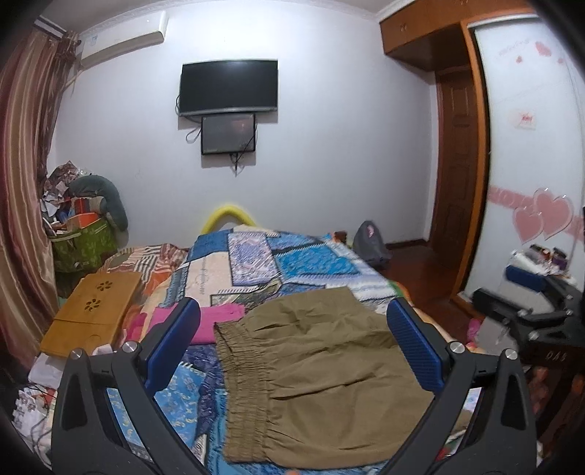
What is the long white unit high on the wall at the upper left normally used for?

It looks like an air conditioner, which is used to cool a room.

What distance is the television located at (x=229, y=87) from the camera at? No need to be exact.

133 centimeters

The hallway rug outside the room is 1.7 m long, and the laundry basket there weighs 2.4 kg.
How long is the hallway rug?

The hallway rug is 1.7 m long.

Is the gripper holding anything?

No, the gripper's jaws are open and not holding anything.

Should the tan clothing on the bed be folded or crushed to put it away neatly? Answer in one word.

Folded

